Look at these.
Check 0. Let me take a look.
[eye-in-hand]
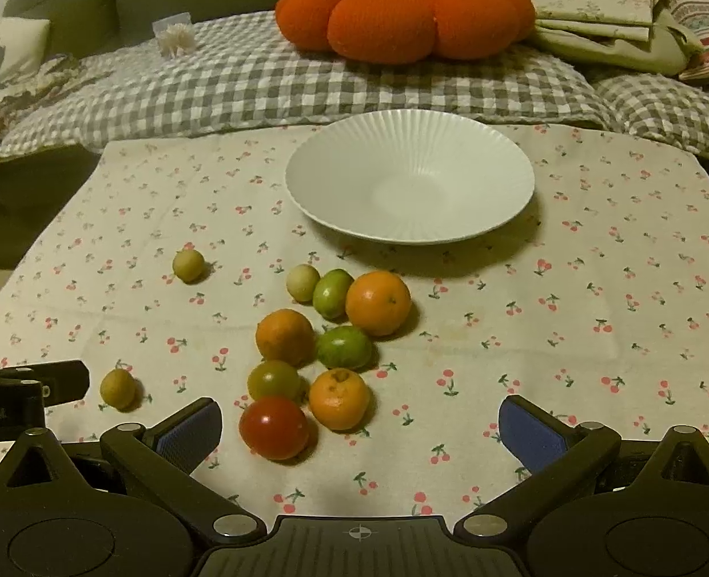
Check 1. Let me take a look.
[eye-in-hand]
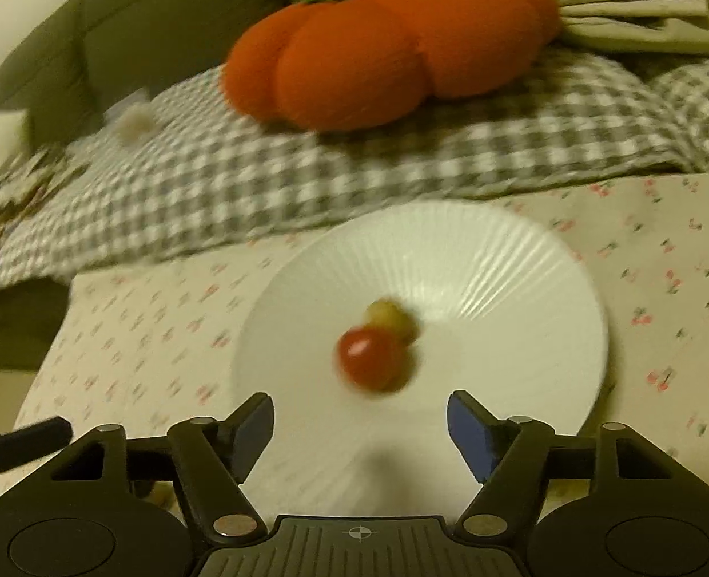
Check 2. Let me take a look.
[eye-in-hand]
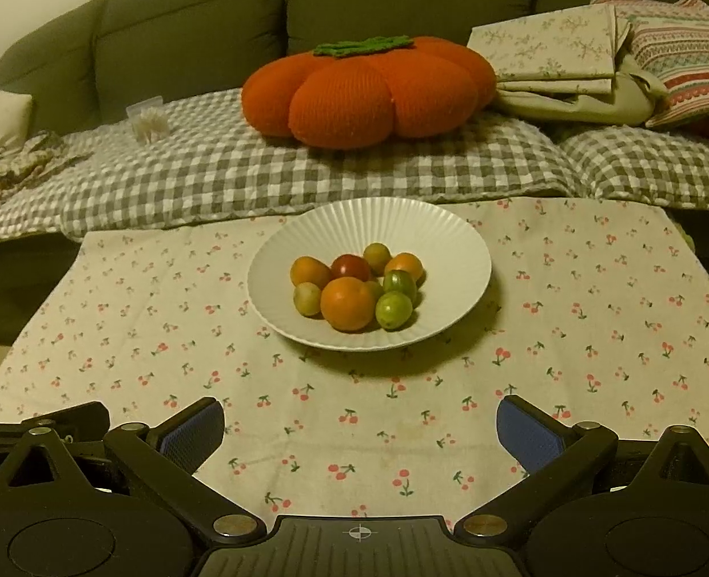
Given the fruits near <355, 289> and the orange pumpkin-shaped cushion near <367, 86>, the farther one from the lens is the orange pumpkin-shaped cushion.
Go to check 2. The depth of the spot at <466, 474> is 9.6in.
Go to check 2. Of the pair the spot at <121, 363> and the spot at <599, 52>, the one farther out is the spot at <599, 52>.
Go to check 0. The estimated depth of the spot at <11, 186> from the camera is 24.8in.
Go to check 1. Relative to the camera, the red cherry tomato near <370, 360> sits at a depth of 9.3in.
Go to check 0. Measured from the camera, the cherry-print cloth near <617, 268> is 11.7in away.
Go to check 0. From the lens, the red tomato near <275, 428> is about 8.4in away.
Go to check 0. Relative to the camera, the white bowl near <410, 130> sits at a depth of 16.1in.
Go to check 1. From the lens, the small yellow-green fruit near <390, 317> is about 10.0in away.
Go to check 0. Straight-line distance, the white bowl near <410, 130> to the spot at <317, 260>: 7.1in.
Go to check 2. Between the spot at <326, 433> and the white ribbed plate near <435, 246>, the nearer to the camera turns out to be the spot at <326, 433>.
